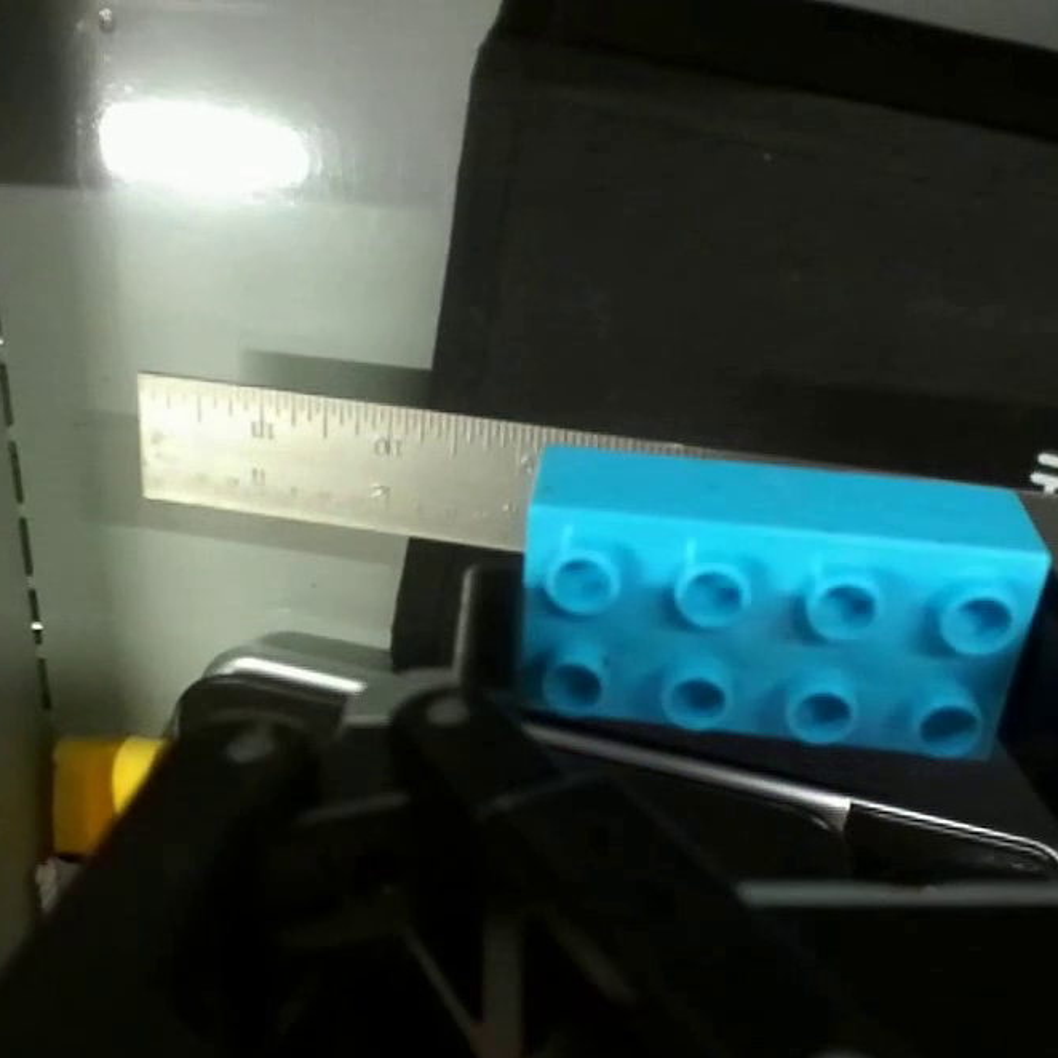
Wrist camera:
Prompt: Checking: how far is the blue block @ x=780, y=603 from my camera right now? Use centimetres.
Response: Roughly 14.7 centimetres.

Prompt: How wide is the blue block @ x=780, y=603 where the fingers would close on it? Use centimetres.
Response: Roughly 3.7 centimetres.

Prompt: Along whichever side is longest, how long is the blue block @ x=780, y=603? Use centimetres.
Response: Roughly 6.3 centimetres.

